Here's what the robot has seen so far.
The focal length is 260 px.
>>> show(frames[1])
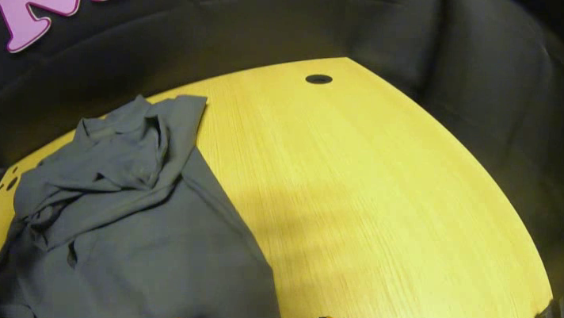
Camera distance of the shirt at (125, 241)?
Somewhere near 238 millimetres.
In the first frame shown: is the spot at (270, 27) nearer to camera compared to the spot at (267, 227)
No.
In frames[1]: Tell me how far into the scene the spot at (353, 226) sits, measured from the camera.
242 millimetres, roughly.
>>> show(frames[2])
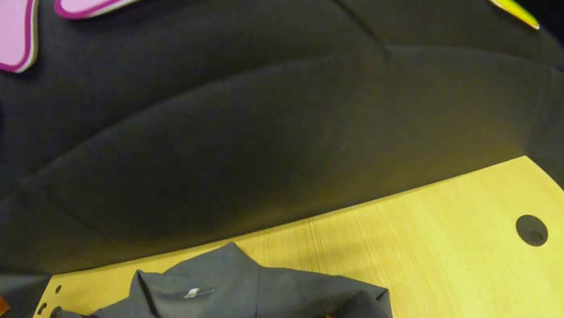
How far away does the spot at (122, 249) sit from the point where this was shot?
Its depth is about 322 millimetres.
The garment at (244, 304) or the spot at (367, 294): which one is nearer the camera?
The closer one is the spot at (367, 294).
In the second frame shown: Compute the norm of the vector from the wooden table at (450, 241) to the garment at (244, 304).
That's roughly 267 millimetres.
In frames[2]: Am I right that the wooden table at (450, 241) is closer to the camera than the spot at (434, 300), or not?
No.
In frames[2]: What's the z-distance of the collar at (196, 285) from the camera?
I'd estimate 286 millimetres.
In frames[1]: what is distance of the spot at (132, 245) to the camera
Looks like 234 millimetres.
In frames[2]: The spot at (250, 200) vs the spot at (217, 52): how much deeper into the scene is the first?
Just about 131 millimetres.
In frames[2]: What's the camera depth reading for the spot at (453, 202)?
That's 302 millimetres.
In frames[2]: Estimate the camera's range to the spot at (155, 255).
It's roughly 365 millimetres from the lens.
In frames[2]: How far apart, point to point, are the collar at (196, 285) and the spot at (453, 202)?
I'd say 386 millimetres.
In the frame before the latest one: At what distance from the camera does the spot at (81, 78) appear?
I'd estimate 421 millimetres.
